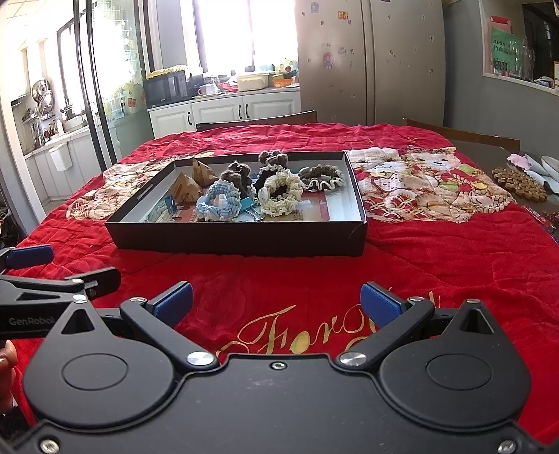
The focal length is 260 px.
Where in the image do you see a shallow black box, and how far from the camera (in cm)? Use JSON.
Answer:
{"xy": [241, 241], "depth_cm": 26.7}

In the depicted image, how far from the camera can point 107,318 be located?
0.234 ft

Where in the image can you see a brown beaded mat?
(519, 185)

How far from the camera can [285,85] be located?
1.833m

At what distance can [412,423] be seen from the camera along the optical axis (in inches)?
1.31

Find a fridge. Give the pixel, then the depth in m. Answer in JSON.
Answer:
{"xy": [370, 59], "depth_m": 1.217}

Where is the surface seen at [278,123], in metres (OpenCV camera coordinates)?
(0.003, -0.353, 0.909)

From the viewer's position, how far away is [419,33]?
3.447 feet

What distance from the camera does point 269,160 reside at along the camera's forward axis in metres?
0.385

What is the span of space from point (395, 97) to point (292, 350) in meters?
1.551

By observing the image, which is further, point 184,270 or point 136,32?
point 136,32

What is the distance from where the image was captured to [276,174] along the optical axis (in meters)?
0.359

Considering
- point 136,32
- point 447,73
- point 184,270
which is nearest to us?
point 184,270

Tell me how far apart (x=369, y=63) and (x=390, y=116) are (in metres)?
0.344

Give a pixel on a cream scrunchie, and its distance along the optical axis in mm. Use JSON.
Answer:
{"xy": [283, 192], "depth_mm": 362}

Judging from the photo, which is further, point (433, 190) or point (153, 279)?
point (433, 190)

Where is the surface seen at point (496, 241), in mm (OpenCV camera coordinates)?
(277, 27, 243)

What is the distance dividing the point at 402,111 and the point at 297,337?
5.082 ft

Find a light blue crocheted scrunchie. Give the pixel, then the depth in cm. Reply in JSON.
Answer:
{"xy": [220, 201], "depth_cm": 34.7}

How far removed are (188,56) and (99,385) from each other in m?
2.640

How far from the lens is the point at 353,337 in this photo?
0.585ft

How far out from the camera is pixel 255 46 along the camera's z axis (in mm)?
1963
